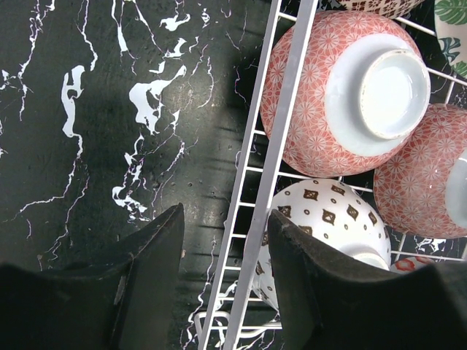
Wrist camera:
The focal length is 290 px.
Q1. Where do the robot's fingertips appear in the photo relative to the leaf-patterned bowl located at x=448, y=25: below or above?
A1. Below.

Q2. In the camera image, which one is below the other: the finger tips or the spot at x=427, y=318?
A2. The spot at x=427, y=318.

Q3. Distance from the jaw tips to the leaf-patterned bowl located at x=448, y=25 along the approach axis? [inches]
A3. 5.6 inches.

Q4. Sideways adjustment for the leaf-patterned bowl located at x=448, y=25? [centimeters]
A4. 16.6 centimeters right.

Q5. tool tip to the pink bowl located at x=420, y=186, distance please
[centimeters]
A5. 15.3 centimeters.

